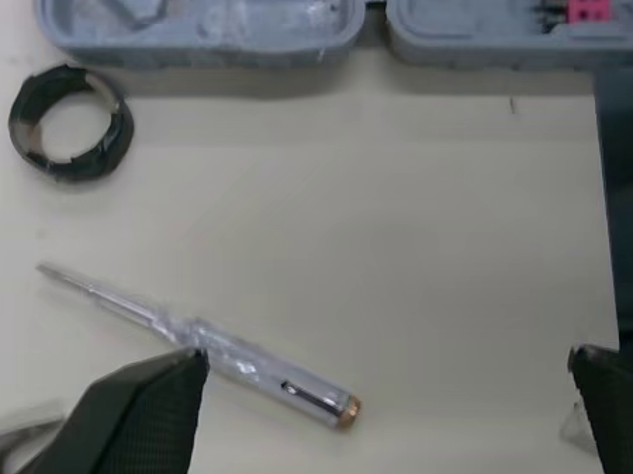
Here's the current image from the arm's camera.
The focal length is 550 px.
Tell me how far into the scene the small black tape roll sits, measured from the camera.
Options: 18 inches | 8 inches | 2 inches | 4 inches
8 inches
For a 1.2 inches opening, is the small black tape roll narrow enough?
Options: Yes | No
No
